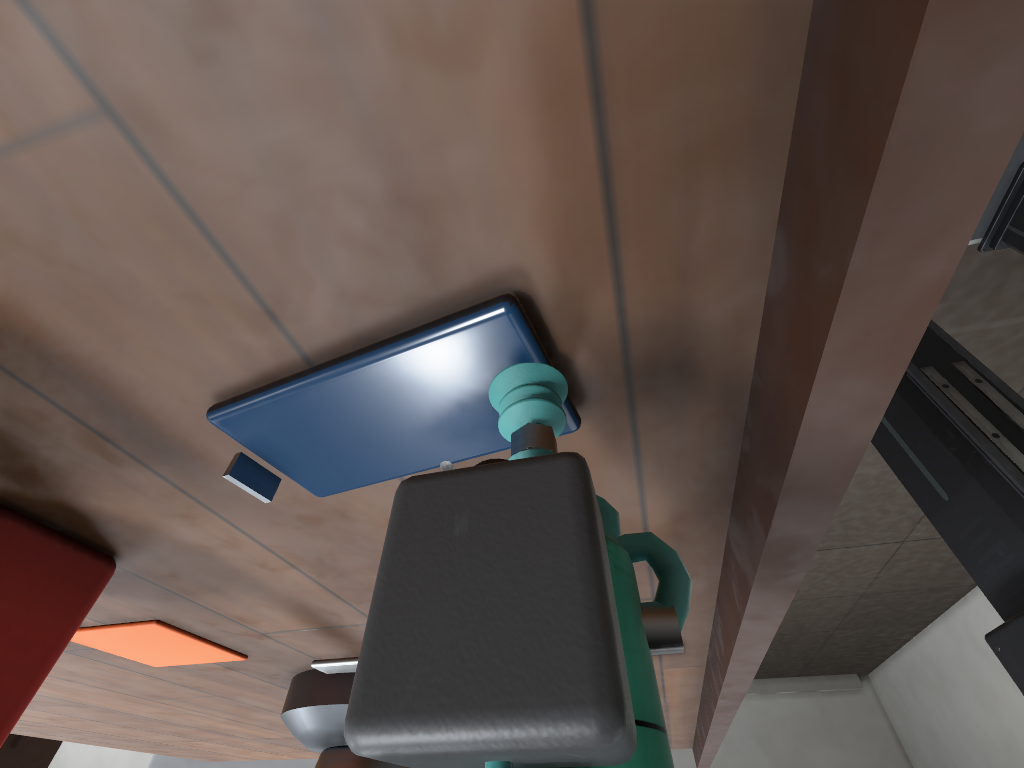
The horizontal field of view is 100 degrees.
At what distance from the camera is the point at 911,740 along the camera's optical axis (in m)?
3.177

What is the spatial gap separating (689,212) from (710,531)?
173mm

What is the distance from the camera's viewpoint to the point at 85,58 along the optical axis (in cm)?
8.5

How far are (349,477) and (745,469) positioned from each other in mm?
157

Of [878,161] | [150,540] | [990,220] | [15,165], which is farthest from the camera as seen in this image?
[990,220]

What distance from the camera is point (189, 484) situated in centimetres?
19.2

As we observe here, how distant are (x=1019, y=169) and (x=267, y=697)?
1212 millimetres

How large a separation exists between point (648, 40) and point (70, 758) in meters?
4.751

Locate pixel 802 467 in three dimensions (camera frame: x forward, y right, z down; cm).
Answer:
(13.0, 8.7, 2.5)

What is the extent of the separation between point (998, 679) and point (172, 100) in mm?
3776

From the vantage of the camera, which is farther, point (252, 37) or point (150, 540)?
point (150, 540)

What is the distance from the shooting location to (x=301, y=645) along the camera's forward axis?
36.2cm

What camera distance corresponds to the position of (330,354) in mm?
139

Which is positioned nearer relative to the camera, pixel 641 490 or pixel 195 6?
pixel 195 6

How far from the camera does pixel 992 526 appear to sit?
0.359m

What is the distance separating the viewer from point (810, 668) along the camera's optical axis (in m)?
3.493

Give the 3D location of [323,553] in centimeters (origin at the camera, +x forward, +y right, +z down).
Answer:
(24.0, -10.4, 9.4)

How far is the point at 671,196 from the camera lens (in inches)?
4.08

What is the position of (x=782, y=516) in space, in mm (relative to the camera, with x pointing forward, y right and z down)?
(150, 94, 46)

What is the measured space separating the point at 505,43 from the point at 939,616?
3927mm

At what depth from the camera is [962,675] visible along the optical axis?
8.309 ft

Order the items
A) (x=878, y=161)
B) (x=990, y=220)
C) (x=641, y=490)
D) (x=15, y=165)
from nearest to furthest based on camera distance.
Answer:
(x=878, y=161) < (x=15, y=165) < (x=641, y=490) < (x=990, y=220)
